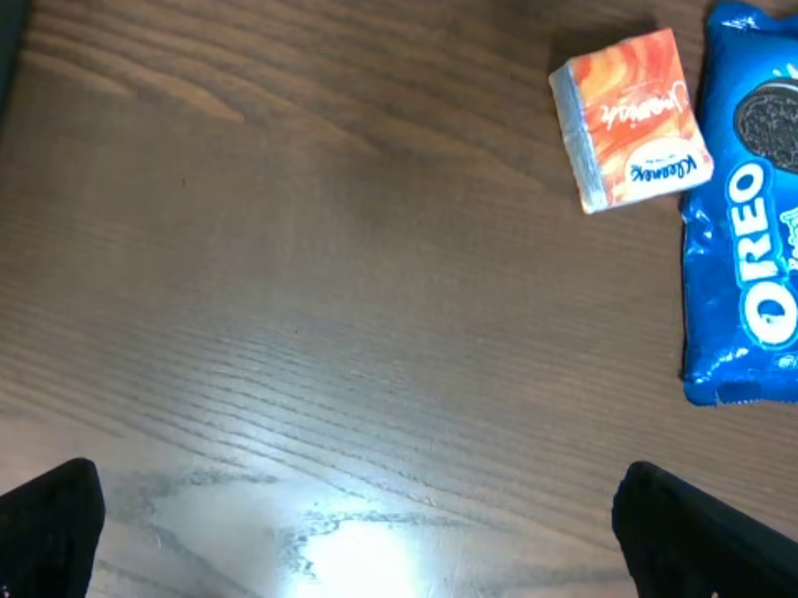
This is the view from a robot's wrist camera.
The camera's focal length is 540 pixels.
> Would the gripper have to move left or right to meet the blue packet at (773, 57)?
right
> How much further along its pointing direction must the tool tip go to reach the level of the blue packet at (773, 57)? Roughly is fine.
around 20 cm
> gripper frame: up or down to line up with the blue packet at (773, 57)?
up
